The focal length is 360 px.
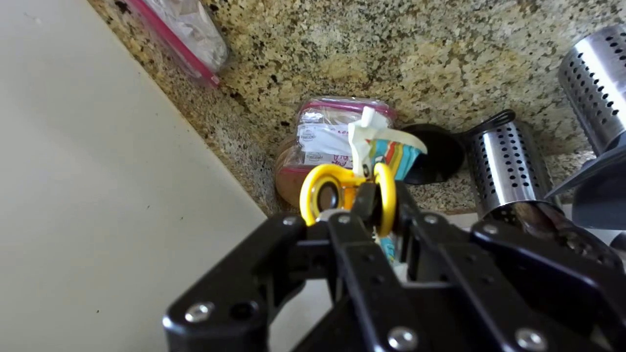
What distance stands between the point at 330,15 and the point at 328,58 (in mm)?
71

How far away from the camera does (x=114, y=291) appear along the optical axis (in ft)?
1.445

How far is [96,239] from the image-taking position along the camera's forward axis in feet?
1.402

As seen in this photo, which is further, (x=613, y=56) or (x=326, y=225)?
(x=613, y=56)

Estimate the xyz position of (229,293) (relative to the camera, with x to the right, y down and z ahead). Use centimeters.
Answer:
(-2.2, 2.9, 9.1)

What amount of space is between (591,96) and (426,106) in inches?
9.12

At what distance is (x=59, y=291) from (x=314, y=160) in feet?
1.298

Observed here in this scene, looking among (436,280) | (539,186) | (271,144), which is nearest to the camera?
(436,280)

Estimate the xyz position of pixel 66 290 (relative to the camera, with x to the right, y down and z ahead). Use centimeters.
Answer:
(-26.9, 12.3, 38.8)

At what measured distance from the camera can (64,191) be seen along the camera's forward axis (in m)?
0.402

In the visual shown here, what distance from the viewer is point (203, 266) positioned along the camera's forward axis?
0.596m

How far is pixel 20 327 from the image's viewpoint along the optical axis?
0.345m

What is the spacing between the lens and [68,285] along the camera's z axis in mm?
391

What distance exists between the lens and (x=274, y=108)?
0.669m

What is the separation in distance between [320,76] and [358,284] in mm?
553

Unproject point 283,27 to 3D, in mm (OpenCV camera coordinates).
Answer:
(-48, -227, 545)

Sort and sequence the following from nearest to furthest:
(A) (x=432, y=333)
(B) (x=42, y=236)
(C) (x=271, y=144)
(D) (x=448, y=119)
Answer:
(A) (x=432, y=333), (B) (x=42, y=236), (D) (x=448, y=119), (C) (x=271, y=144)

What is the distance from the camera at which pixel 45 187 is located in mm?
383

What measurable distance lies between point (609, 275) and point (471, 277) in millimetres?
41

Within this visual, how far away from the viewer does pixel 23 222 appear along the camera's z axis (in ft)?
1.178

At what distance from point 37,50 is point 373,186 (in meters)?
0.430

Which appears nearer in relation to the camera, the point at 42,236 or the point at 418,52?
the point at 42,236
